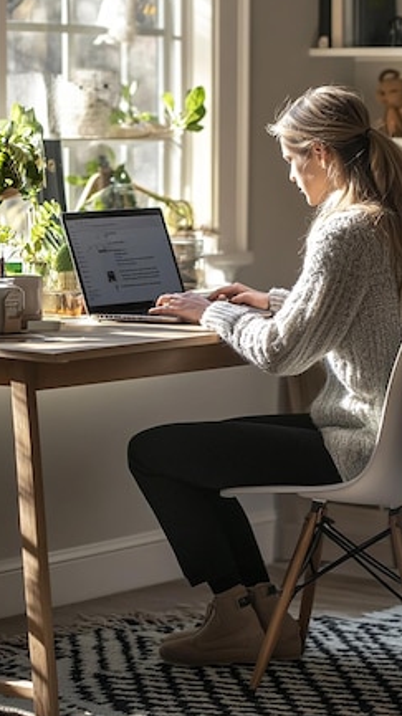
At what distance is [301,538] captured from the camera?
13.3 feet

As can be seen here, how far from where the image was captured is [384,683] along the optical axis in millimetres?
4131

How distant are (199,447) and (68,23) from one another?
1344 millimetres

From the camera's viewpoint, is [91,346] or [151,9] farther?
[151,9]

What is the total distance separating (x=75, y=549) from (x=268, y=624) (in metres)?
0.79

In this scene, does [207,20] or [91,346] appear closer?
[91,346]

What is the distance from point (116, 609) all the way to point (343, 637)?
24.6 inches

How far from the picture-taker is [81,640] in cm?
449

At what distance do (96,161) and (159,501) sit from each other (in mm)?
1155

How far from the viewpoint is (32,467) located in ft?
12.5

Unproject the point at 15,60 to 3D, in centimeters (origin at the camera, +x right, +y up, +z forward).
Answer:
(-45, 72, 477)

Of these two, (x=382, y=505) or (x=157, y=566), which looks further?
(x=157, y=566)

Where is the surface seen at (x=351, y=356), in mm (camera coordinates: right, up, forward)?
(302, 3, 3950)

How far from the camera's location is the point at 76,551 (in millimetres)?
4926

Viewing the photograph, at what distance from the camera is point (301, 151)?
4.12 m

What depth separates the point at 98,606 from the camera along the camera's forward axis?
489cm

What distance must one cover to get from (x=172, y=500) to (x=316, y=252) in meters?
0.66

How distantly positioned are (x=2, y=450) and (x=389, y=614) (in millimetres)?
1012

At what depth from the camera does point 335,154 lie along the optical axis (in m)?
4.07

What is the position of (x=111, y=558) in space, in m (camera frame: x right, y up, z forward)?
(-0.23, -0.51, 5.03)

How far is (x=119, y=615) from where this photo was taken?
15.6 ft
